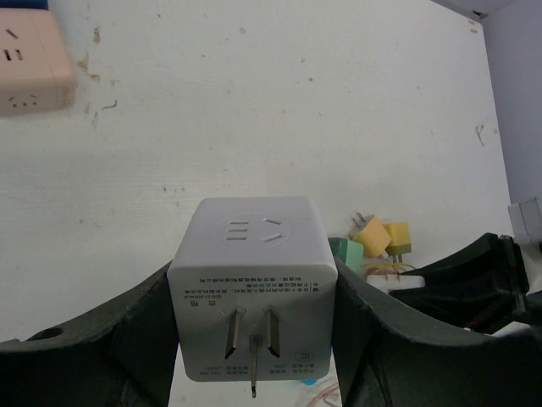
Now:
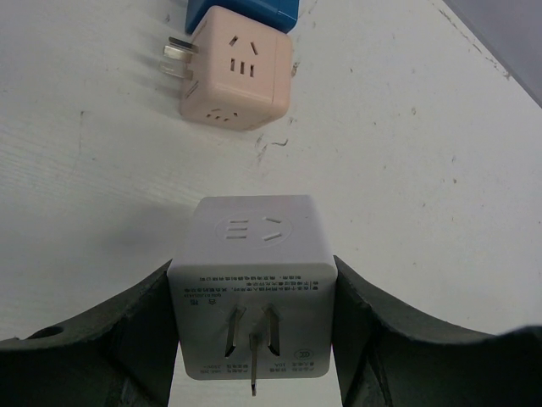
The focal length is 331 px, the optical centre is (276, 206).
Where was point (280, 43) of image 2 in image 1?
[38, 20]
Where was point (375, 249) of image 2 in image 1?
[245, 164]
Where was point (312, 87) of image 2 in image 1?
[124, 45]
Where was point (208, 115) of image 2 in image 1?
[14, 105]
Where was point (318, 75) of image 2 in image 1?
[124, 32]
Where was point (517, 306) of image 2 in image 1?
[415, 167]
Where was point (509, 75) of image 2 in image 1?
out of view
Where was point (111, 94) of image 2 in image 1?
out of view
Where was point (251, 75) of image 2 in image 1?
[21, 59]
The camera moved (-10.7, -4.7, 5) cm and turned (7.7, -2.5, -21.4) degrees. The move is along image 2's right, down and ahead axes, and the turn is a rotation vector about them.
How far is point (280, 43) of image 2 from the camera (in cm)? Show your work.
In image 1: (38, 20)
Lens distortion: small
Corrected for the turn = (38, 20) rotated by (-7.7, 2.5, 21.4) degrees = (143, 15)
Parallax in x = 143 - 280 = -137 px
Pixels from centre = 143 - 276 = -133 px
Depth = (focal length · move right - pixels from centre · move ahead) / parallax = (331 · (-10.7) - (-133) · 5) / (-137) = (-3541.7 - (-665)) / (-137) = -2876.7 / (-137) = 21.0 cm
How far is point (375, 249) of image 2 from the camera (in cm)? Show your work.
In image 1: (245, 164)
Lens distortion: small
Corrected for the turn = (245, 164) rotated by (-7.7, 2.5, 21.4) degrees = (269, 202)
Parallax in x = 269 - 375 = -106 px
Pixels from centre = 269 - 276 = -7 px
Depth = (focal length · move right - pixels from centre · move ahead) / parallax = (331 · (-10.7) - (-7) · 5) / (-106) = (-3541.7 - (-35)) / (-106) = -3506.7 / (-106) = 33.1 cm
